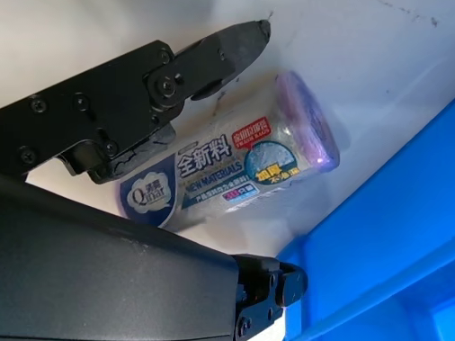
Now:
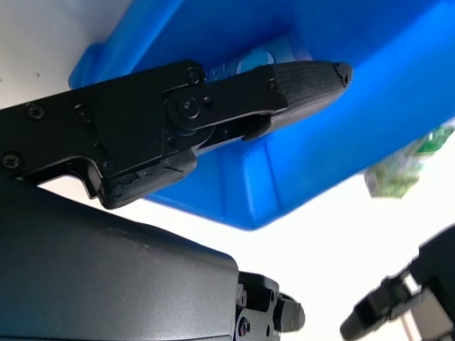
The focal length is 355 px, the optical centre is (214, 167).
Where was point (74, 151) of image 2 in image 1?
on the gripper
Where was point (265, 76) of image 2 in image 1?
on the gripper
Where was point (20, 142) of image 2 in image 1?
on the gripper
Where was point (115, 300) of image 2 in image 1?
on the gripper
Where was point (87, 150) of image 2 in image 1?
on the gripper
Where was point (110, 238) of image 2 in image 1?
on the gripper
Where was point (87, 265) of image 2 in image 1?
on the gripper
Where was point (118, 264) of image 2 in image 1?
on the gripper
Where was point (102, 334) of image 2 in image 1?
on the gripper
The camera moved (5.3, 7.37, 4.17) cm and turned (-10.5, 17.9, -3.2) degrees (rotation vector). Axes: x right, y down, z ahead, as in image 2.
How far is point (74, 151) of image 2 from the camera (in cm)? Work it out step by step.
Same point in image 1: it moves with the camera, so can't triangulate
Depth ≈ 7.7 cm
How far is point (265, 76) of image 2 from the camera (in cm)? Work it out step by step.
Same point in image 1: it moves with the camera, so can't triangulate
Depth ≈ 10.2 cm
